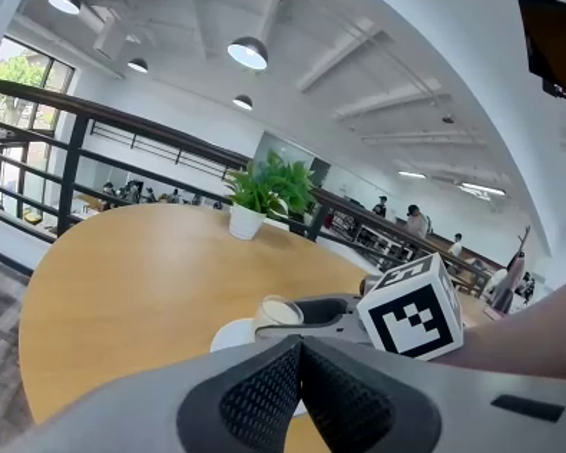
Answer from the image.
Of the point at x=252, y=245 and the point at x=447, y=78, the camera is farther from the point at x=447, y=78.
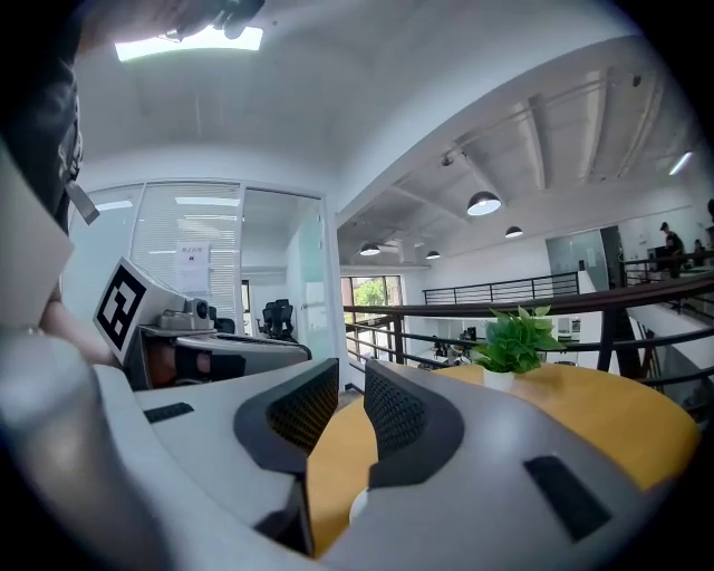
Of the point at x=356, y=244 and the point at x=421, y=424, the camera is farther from the point at x=356, y=244.
